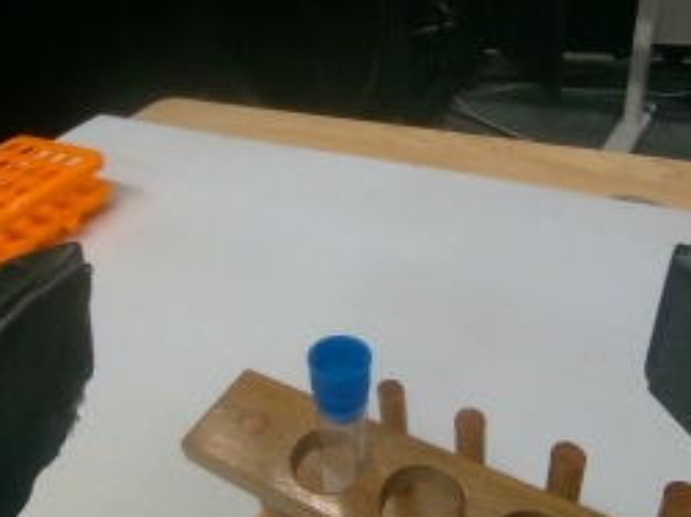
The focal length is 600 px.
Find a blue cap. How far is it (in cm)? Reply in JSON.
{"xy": [339, 353], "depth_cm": 15.3}
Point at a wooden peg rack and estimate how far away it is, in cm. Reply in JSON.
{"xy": [430, 510], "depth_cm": 16.6}
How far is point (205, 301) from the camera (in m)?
0.38
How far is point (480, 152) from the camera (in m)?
0.50
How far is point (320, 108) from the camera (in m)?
1.74
